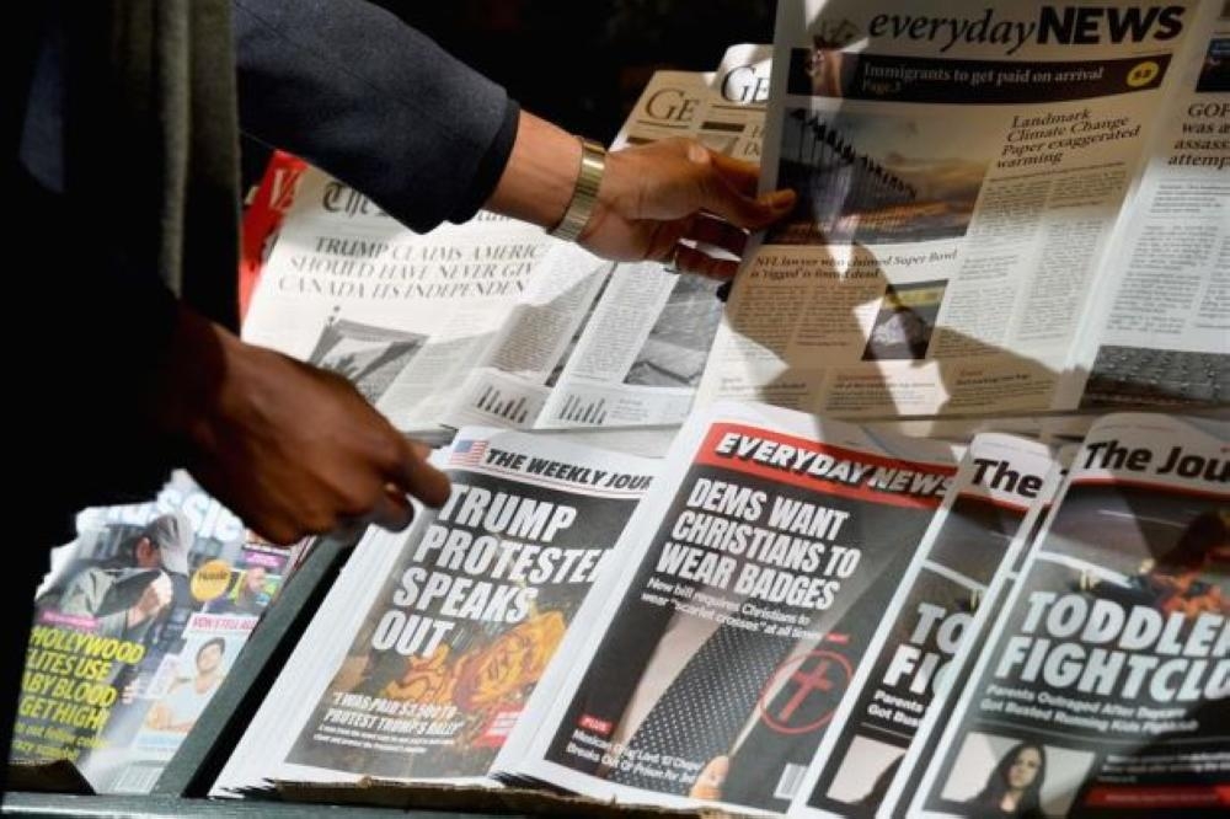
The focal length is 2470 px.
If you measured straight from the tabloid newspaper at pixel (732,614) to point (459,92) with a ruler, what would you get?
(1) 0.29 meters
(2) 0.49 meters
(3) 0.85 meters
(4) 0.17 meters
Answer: (2)
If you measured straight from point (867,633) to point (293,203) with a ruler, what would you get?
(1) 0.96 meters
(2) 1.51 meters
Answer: (1)
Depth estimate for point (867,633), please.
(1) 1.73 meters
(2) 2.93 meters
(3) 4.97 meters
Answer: (1)
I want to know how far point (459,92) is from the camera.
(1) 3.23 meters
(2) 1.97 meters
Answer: (2)
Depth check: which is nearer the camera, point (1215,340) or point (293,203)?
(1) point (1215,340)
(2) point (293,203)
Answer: (1)
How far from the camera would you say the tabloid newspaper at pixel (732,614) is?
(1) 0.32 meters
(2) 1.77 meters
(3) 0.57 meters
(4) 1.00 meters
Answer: (2)
